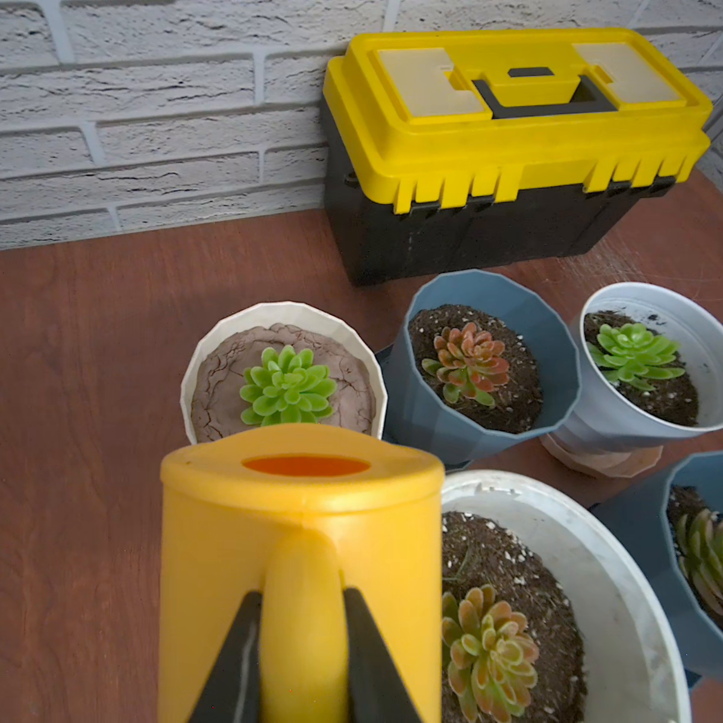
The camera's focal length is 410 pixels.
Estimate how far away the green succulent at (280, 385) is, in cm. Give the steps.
Physical size ~ 6.6 cm
Endpoints: (243, 387), (336, 382)
Size in the image = sqrt((336 - 243)**2 + (387 - 382)**2) = 93 px
Distance = focal length * physical size / size in the image = 410 * 6.6 / 93 = 29.1 cm
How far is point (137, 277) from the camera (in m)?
0.472
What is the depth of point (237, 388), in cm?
30.0
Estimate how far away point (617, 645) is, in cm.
23.1
